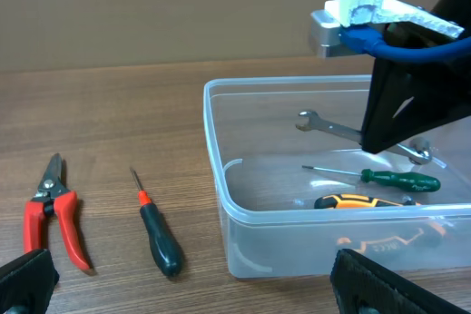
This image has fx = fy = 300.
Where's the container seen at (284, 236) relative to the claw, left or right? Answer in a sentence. From the hand's current position, the container seen at (284, 236) is to the right.
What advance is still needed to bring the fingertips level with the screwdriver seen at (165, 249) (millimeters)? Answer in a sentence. Along the gripper's pointing direction, the screwdriver seen at (165, 249) lies ahead of the fingertips by 120 mm.
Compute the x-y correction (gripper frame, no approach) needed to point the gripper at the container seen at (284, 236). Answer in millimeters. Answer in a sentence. The sideways and vertical offset from the gripper's axis to the container seen at (284, 236) is 58 mm right and 57 mm down.
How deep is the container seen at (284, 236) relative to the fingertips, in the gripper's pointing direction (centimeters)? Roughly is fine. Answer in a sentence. For the fingertips to be even with the container seen at (284, 236), the arm must advance 8 cm.
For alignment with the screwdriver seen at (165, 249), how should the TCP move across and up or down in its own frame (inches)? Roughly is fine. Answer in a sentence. The alignment correction needed for the screwdriver seen at (165, 249) in the gripper frame is 1 in left and 4 in down.
